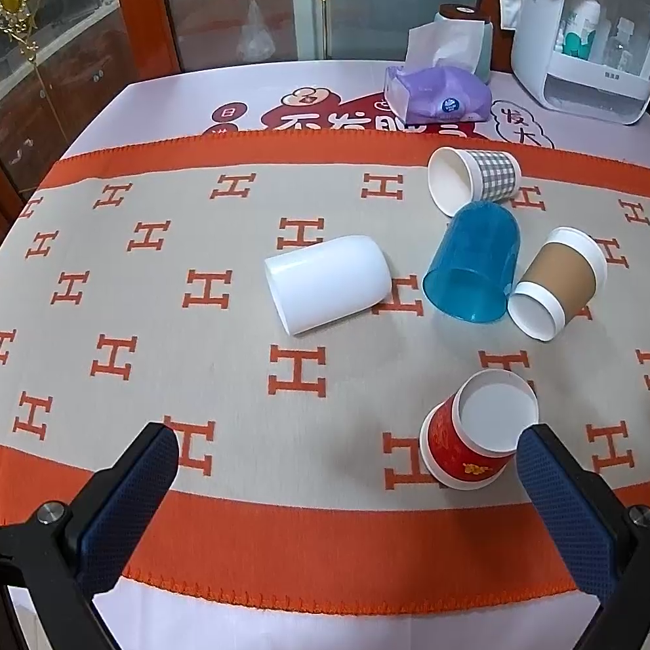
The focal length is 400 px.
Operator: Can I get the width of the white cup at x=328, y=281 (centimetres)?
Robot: 6.2
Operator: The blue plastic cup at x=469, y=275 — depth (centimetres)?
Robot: 30.1
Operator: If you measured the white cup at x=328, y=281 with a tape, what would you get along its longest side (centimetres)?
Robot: 9.4
